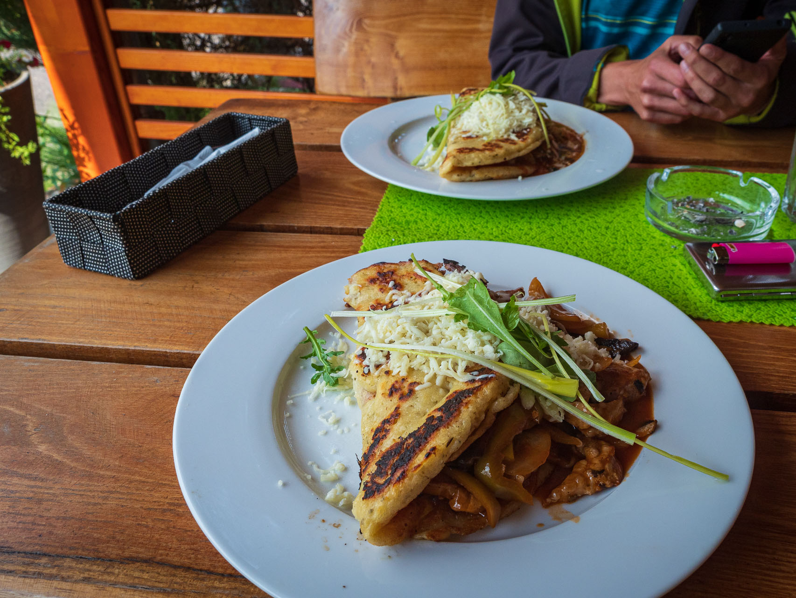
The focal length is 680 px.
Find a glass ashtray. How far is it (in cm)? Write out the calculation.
Position in the image: (710, 203)
Edge pixels: (646, 198), (777, 210)
Size in pixels = sqrt((777 - 646)**2 + (210 - 198)**2) = 132 px
Physical size ~ 11.9 cm
Distance from the camera = focal length * physical size / size in pixels = 680 * 11.9 / 132 = 61.3 cm
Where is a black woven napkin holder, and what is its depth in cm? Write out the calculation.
Position in the image: (175, 205)
Edge pixels: (60, 248), (291, 137)
Size in pixels = sqrt((291 - 60)**2 + (248 - 137)**2) = 256 px
Physical size ~ 21.7 cm
Distance from the camera = focal length * physical size / size in pixels = 680 * 21.7 / 256 = 57.6 cm
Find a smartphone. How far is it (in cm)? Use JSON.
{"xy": [771, 274], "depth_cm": 52.4}
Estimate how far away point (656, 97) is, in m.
0.791
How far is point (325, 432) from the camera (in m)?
0.431
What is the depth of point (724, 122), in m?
0.814
